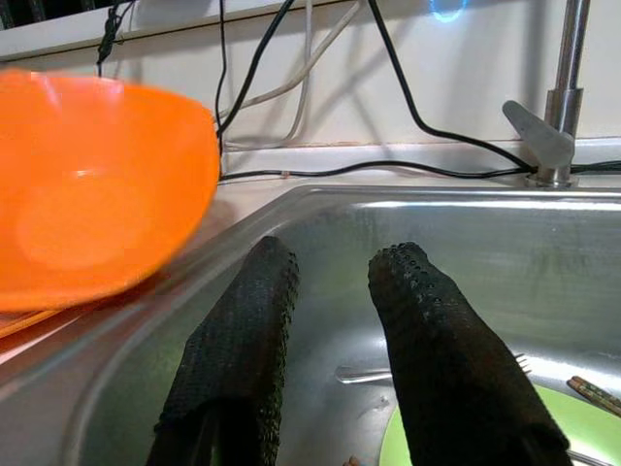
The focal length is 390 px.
Need the closer of the point at (374, 285) and the point at (49, 77) to the camera. Answer in JSON. -> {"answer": "point at (374, 285)"}
What depth would a depth sensor at the camera report for the point at (226, 275), in m? Answer in JSON. -> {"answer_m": 0.284}
Which one is closer to the lens, the point at (583, 369) or the point at (35, 62), in this image? Answer in JSON. -> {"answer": "point at (583, 369)"}
Has the point at (326, 156) got more than 0.9m of space between it and the camera? Answer in JSON. -> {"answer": false}
How far is the point at (535, 282) from me, looking through this camera, in m? Answer in JSON. -> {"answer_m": 0.363}
If I drew a straight line from the point at (49, 77) to the point at (326, 156), how long would it be, in m? Answer in JSON. -> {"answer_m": 0.309}
